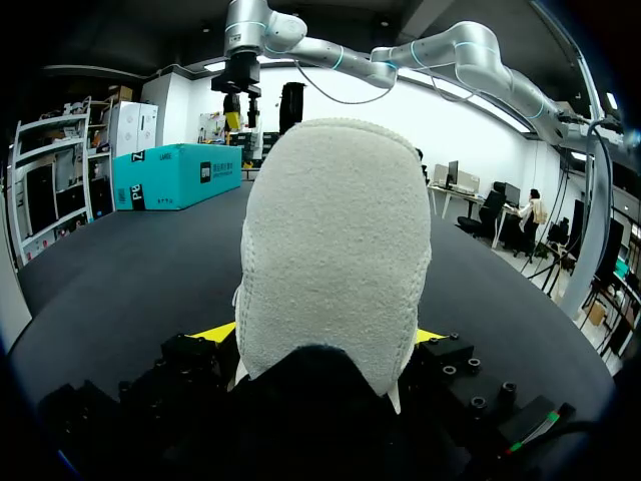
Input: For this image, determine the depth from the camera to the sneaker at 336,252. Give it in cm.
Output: 5.8 centimeters
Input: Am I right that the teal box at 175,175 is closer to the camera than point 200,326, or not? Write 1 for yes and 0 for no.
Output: 0
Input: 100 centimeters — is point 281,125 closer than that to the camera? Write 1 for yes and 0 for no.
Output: 0
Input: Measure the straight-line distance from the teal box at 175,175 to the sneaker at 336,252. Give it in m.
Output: 0.481 meters
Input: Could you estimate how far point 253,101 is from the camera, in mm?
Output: 417 millimeters
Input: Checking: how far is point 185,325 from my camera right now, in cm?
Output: 12.8 centimeters
